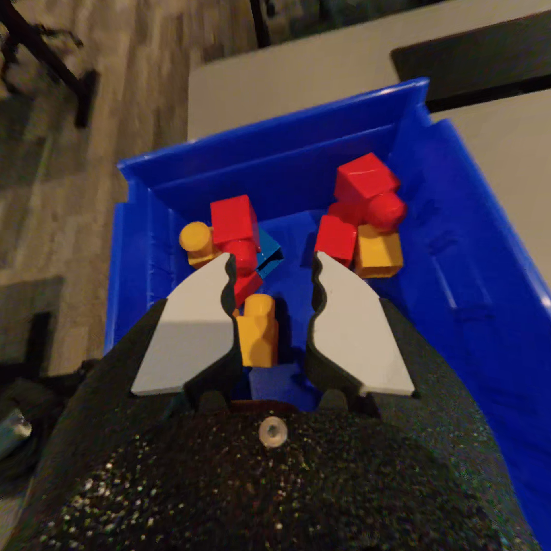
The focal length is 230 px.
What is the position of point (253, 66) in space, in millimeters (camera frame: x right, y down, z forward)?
(-31, -293, 324)

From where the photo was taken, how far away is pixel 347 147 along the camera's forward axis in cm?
17.7

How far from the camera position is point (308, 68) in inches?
12.07

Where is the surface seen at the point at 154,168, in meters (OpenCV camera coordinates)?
(-0.088, -0.078, 0.169)

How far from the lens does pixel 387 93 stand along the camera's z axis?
145 mm

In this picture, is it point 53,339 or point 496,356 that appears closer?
point 496,356

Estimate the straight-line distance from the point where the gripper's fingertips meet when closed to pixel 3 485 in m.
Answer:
1.445

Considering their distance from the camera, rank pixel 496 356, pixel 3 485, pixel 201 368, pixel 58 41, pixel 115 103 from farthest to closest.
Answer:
pixel 58 41, pixel 115 103, pixel 3 485, pixel 496 356, pixel 201 368

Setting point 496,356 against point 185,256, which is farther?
point 185,256

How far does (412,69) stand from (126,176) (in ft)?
1.127

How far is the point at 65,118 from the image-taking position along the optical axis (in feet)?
5.368

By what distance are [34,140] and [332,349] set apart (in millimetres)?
2497

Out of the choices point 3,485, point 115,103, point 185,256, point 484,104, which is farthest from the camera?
point 115,103

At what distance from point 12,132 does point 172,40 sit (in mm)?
1351

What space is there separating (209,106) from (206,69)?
75 mm

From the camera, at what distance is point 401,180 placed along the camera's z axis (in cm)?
17.7

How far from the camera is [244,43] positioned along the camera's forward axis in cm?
158.3

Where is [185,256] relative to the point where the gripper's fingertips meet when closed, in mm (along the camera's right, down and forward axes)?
(-81, -8, 66)

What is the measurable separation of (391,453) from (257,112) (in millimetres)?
354

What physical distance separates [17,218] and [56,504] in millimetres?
2097

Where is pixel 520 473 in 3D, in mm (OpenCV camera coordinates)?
(130, 105, 123)

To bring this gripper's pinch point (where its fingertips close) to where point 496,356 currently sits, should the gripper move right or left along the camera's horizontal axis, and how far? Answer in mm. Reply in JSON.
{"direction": "right", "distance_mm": 119}

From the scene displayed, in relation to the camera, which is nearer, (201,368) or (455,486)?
(455,486)

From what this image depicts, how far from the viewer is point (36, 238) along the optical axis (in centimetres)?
134.0

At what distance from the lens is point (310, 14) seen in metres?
1.564

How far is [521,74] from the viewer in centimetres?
25.3

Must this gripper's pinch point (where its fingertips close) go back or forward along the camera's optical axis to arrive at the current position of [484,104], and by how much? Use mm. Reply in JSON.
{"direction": "forward", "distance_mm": 106}
